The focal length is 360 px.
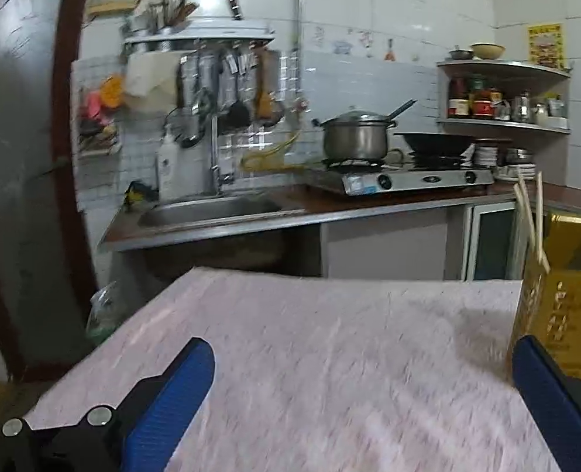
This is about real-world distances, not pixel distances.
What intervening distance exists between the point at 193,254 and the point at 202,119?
593 mm

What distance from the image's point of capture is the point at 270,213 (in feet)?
3.55

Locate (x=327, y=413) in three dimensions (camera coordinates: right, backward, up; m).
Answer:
(0.027, -0.284, -0.153)

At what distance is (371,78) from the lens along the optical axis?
1581 mm

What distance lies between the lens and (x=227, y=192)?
138.8 cm

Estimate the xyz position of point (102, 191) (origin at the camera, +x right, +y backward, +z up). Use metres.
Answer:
(-0.768, -1.308, 0.175)

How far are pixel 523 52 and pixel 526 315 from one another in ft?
6.92

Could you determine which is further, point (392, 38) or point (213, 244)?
point (392, 38)

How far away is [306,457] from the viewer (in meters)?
0.24

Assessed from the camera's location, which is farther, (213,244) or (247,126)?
(247,126)

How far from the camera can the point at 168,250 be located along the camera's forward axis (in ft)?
3.15

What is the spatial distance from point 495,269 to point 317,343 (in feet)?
4.30

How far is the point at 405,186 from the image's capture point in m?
1.16

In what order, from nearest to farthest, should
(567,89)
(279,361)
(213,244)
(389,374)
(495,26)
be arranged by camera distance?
(389,374)
(279,361)
(213,244)
(567,89)
(495,26)

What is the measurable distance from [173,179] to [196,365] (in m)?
1.34

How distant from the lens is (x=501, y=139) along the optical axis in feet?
6.02

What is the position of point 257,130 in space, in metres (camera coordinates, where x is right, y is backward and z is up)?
(-0.146, -1.435, 0.427)

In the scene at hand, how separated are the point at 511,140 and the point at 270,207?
1593 millimetres

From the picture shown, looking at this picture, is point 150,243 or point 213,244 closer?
point 150,243

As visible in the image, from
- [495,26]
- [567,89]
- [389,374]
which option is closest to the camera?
[389,374]

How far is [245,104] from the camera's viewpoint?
4.211 ft

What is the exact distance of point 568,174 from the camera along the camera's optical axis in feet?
4.92

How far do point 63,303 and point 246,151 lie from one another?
106.0 centimetres
